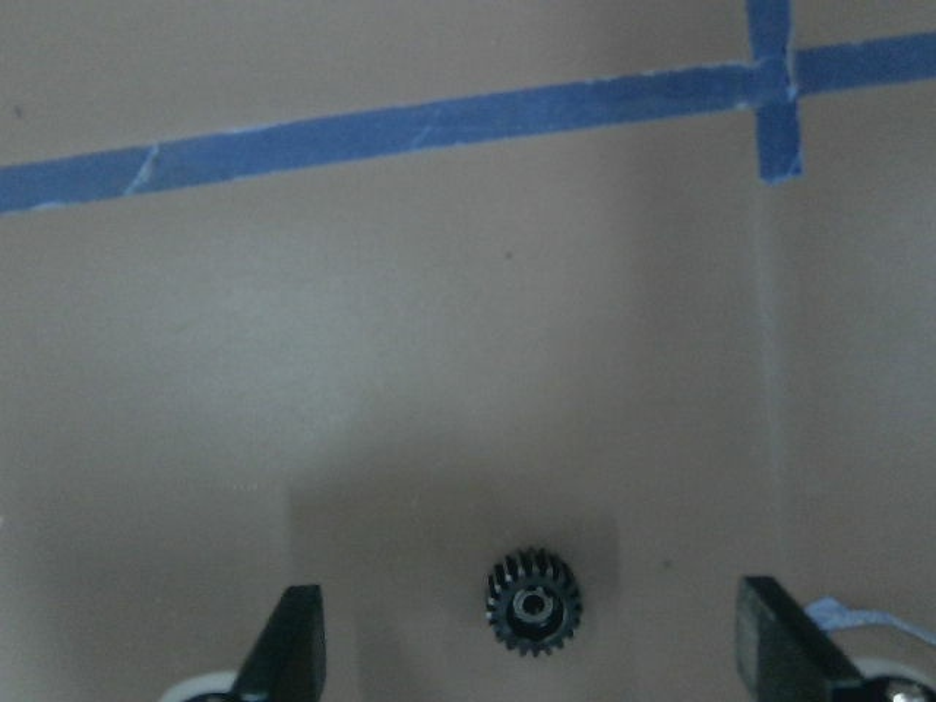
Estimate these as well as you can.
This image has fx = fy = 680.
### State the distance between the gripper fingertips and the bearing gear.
0.4 centimetres

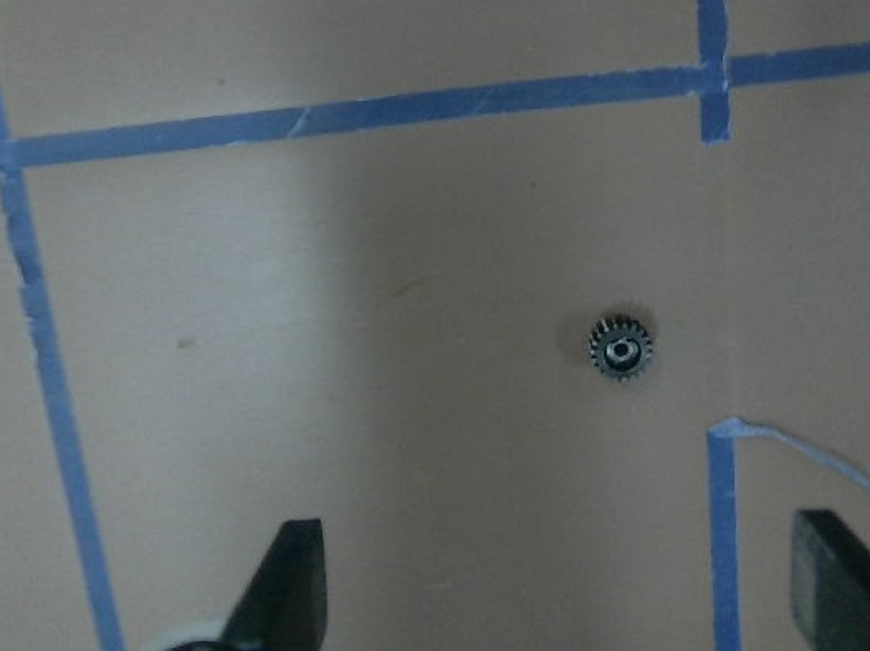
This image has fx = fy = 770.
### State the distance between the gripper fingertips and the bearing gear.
11.9 centimetres

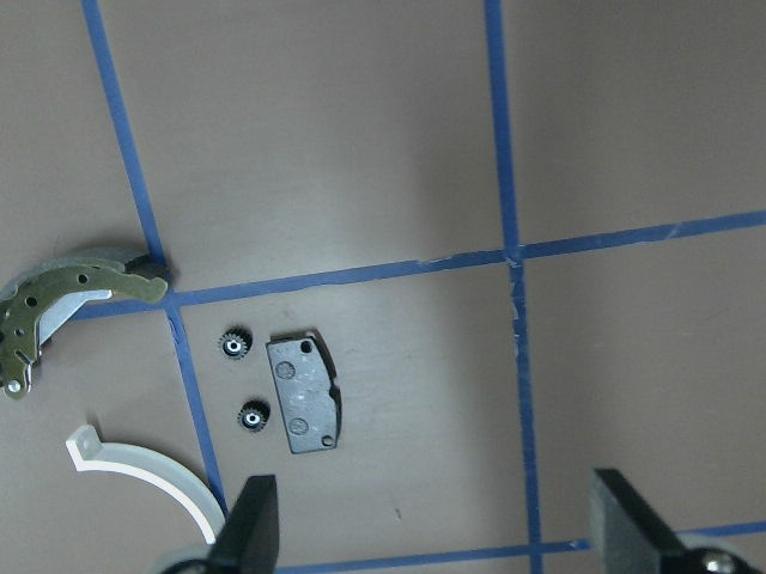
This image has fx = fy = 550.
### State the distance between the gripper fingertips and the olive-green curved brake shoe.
32.9 centimetres

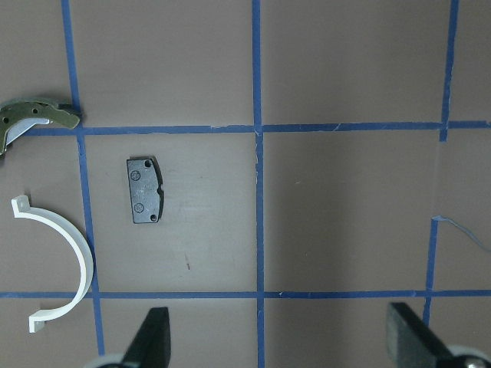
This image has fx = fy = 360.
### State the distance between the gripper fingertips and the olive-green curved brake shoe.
44.6 centimetres

